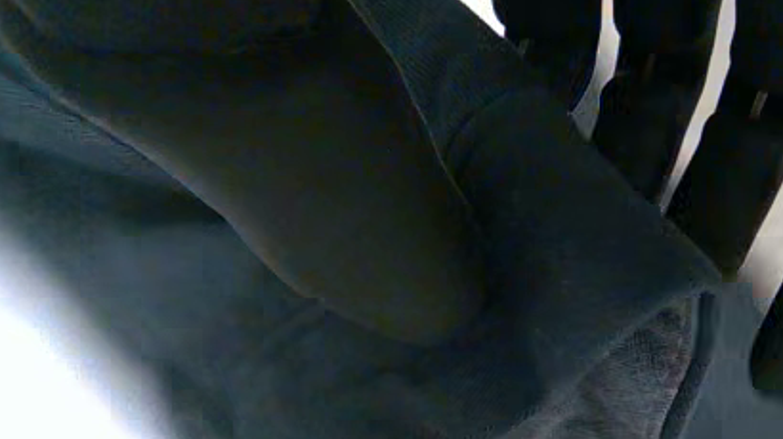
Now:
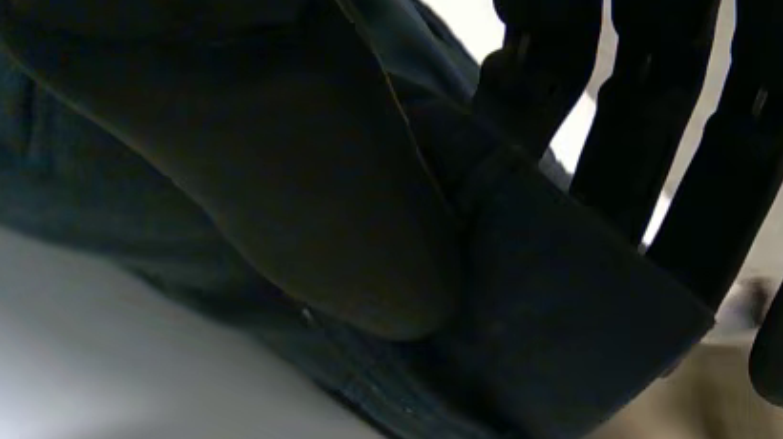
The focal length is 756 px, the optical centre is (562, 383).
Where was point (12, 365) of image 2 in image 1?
out of view
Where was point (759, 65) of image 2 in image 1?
on the gripper
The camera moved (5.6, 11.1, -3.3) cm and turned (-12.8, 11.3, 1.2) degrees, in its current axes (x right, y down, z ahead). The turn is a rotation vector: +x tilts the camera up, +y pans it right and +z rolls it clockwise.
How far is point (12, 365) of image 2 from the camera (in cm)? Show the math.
Same point in image 1: out of view, so can't triangulate
Estimated depth ≈ 16.5 cm
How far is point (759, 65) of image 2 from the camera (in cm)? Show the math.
Same point in image 1: it moves with the camera, so can't triangulate
Estimated depth ≈ 12.4 cm
